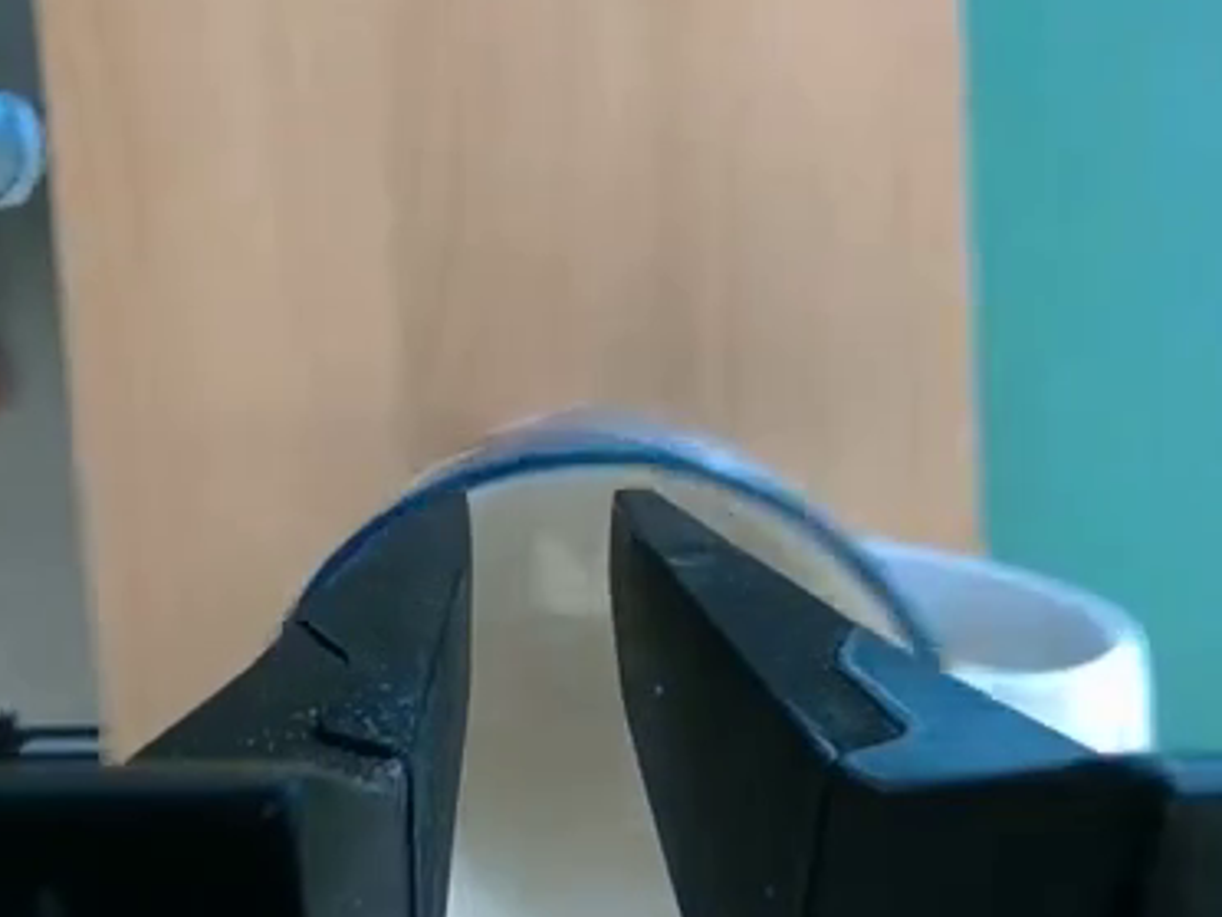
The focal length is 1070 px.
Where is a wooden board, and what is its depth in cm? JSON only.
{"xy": [507, 103], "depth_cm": 22.7}
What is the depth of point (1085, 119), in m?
0.354
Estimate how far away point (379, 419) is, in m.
0.235
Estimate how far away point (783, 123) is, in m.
0.225
